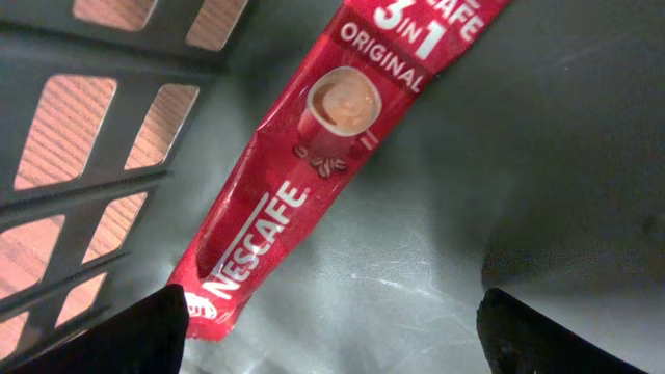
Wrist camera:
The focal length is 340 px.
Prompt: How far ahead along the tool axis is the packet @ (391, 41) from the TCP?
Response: About 0.020 m.

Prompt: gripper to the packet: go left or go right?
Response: Easy: right.

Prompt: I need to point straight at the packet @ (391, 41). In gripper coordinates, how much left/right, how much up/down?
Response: Shift 0.015 m to the right and 0.068 m up.

